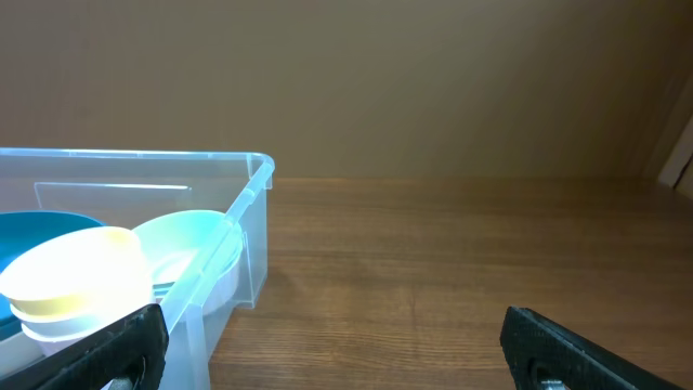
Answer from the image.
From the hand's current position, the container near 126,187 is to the left.
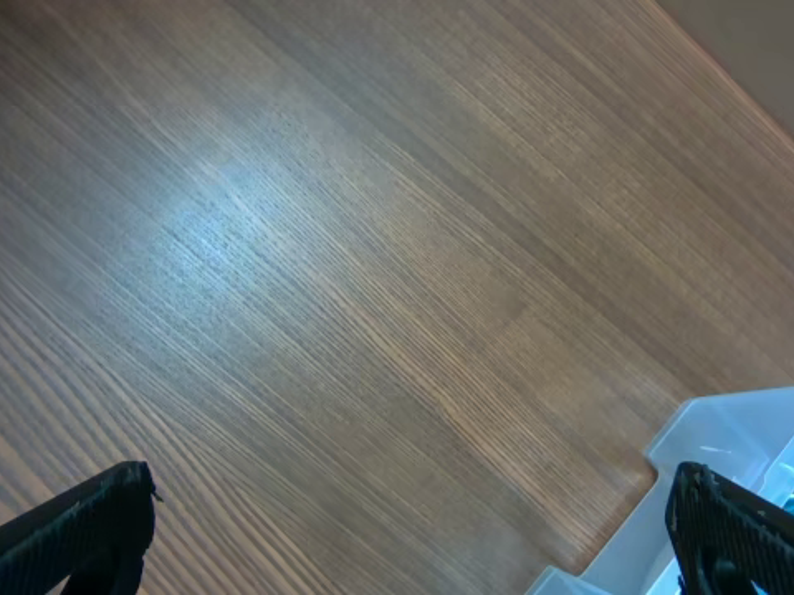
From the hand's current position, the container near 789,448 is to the right.
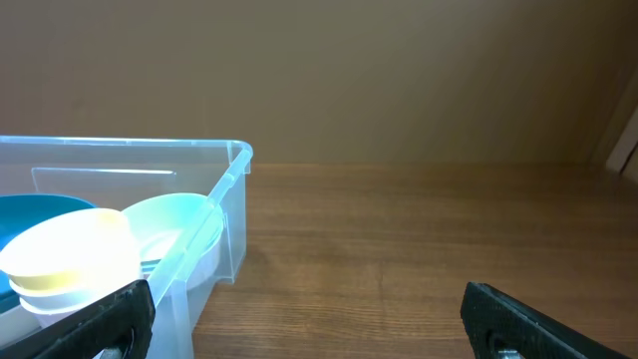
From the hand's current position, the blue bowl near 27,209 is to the left.
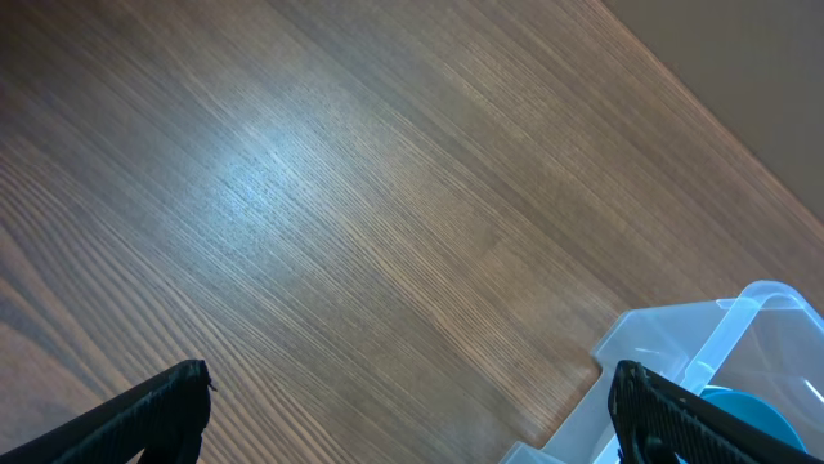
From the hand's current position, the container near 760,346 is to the right.
